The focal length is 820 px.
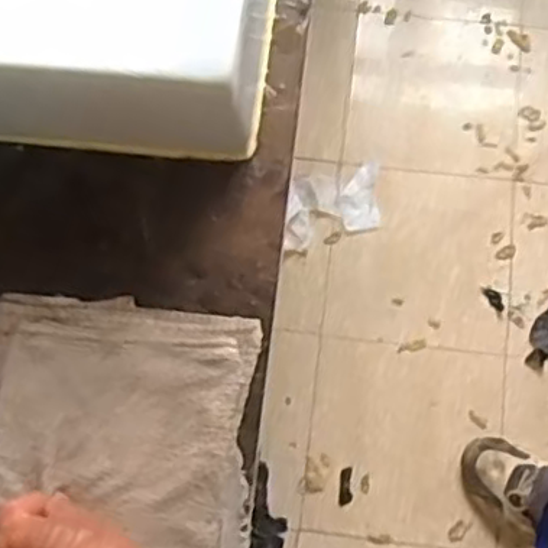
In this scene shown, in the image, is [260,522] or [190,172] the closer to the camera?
[190,172]

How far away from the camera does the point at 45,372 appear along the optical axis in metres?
0.69

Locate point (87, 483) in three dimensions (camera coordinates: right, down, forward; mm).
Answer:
(-141, 159, 657)

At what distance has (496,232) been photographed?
4.572ft

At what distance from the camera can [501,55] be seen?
4.719 ft

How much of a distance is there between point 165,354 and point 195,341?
0.03 m

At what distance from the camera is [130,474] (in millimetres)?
660

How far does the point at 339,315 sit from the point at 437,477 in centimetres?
30.4

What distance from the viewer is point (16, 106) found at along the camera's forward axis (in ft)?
2.22

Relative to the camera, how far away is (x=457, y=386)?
1.36 metres

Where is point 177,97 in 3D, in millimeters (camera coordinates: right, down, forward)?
(-72, -134, 618)

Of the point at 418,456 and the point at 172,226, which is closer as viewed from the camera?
the point at 172,226

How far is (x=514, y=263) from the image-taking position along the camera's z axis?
1376 millimetres

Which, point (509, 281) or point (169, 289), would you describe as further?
point (509, 281)

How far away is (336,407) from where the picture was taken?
4.492 feet

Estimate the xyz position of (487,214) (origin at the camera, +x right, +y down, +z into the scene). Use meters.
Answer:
(0.373, -0.104, 1.402)

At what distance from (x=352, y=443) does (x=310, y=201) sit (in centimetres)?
41.0

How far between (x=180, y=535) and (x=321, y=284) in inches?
31.02

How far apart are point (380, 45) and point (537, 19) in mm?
292

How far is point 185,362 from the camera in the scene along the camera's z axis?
67.1cm

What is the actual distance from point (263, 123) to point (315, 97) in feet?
2.43
